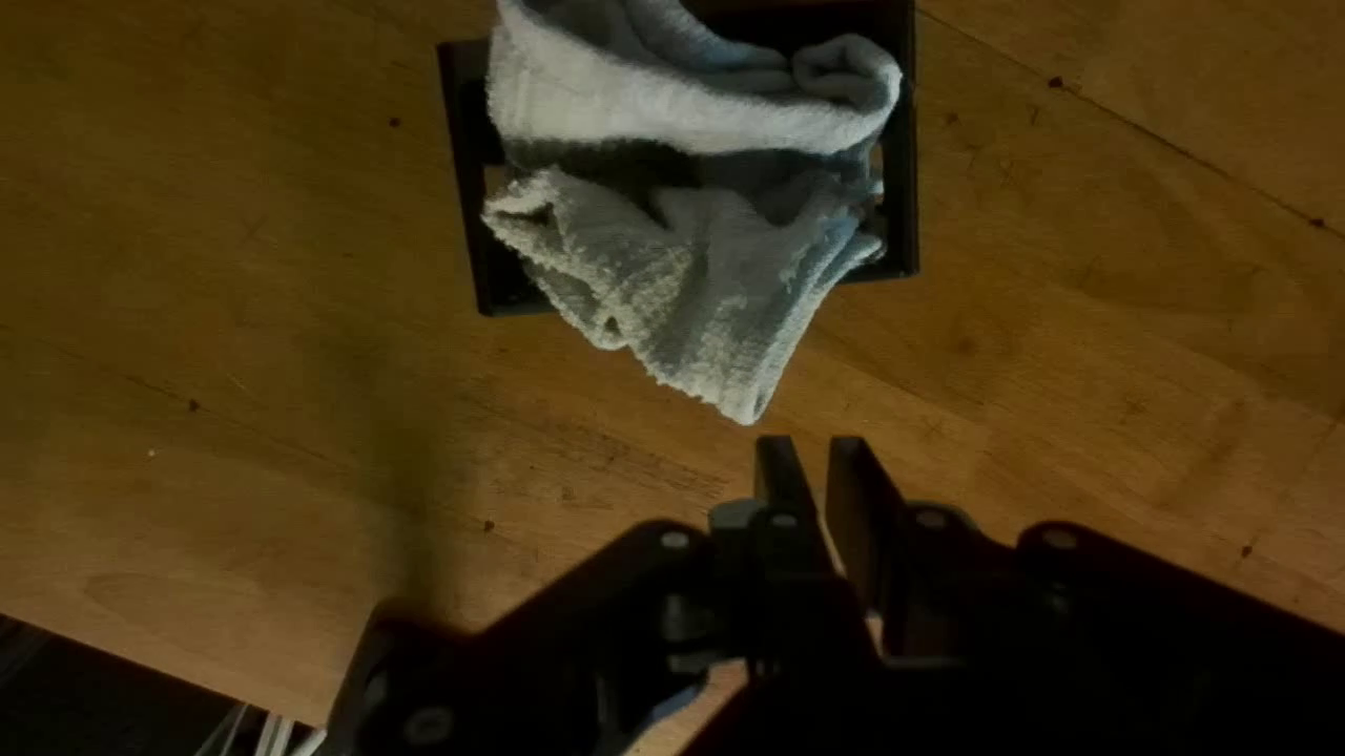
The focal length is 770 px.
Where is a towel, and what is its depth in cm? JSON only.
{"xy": [715, 285], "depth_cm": 20.2}
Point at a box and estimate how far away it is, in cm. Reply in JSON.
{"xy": [904, 210], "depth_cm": 23.2}
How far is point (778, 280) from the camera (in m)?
0.20
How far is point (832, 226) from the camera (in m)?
0.21
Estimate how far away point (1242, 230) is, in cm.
36.3
